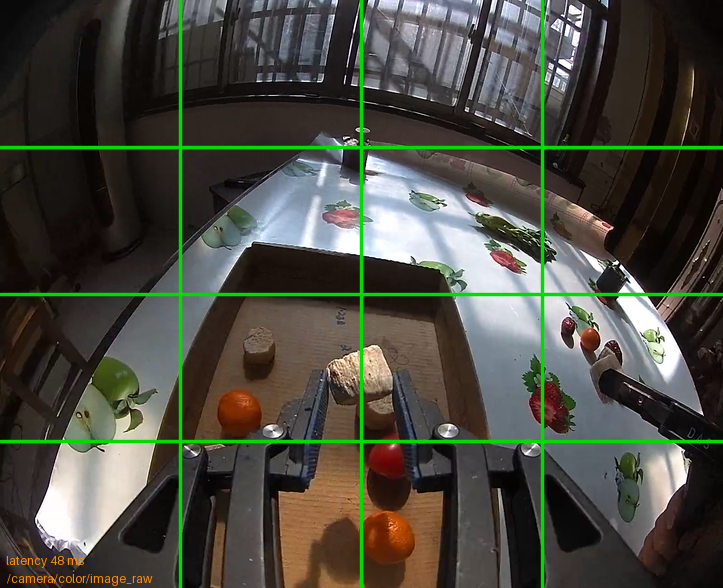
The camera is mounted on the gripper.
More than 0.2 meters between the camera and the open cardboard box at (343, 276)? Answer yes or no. yes
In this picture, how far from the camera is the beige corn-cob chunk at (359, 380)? 0.109 meters
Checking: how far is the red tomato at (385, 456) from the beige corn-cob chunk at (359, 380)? 0.074 meters
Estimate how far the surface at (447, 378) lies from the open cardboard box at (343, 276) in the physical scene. 0.140 meters
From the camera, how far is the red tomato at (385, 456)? 0.148 meters
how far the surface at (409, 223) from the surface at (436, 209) 0.104 meters
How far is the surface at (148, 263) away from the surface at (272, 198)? 1.409 meters
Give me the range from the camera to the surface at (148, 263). 1.269 meters
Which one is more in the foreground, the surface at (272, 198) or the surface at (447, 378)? the surface at (447, 378)
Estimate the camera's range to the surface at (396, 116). 0.999 meters
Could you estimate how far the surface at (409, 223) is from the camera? 0.416 meters
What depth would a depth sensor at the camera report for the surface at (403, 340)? 0.249 meters
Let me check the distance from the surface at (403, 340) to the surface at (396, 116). 1.141 meters
